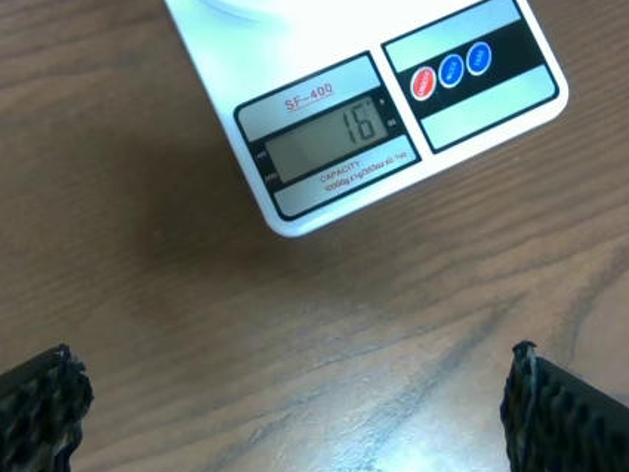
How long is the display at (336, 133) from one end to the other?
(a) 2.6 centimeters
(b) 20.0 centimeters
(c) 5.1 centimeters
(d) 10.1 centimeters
c
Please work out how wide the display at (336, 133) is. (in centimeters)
2.0 centimeters.
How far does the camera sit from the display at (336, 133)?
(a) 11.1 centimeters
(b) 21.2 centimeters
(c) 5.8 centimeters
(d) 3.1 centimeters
b
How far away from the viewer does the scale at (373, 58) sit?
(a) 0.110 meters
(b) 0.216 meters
b
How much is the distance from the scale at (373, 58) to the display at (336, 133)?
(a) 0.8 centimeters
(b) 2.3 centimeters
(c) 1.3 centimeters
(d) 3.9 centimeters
d
